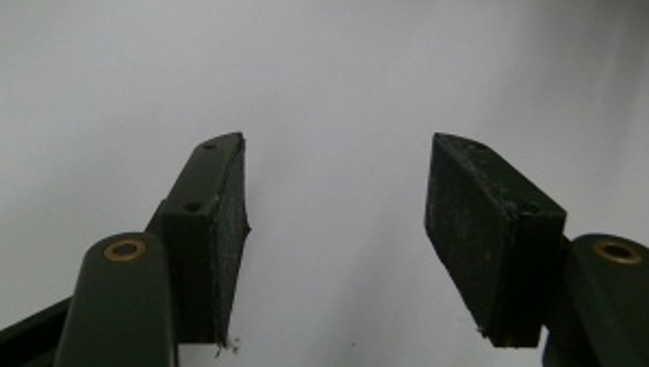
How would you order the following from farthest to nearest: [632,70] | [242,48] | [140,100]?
[632,70], [242,48], [140,100]

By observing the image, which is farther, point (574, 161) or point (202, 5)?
point (574, 161)

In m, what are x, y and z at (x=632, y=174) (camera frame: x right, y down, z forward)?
(0.138, -0.004, 0.221)

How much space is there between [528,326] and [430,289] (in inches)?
3.12

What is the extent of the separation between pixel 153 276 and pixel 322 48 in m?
0.127

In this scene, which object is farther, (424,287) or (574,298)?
(424,287)

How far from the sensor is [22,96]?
125mm

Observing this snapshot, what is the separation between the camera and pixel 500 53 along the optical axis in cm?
21.2

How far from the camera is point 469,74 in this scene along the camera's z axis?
19.9 centimetres

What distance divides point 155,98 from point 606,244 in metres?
0.121

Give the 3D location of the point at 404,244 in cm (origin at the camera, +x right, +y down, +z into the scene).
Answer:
(2.6, 2.0, 16.0)

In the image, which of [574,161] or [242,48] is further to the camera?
[574,161]

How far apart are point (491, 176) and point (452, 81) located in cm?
11.8

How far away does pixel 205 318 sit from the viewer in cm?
7.5

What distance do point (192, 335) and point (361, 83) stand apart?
0.399 ft

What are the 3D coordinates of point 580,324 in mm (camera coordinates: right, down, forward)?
(36, 20, 70)

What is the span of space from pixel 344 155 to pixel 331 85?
27 millimetres

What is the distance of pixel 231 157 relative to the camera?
9.3 centimetres

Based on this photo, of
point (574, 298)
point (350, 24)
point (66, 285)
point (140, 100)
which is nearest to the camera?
point (574, 298)

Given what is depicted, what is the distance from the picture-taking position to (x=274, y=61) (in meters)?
0.163

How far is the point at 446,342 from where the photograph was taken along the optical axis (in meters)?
0.154

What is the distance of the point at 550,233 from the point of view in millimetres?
74

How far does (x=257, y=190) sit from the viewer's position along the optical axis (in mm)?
144
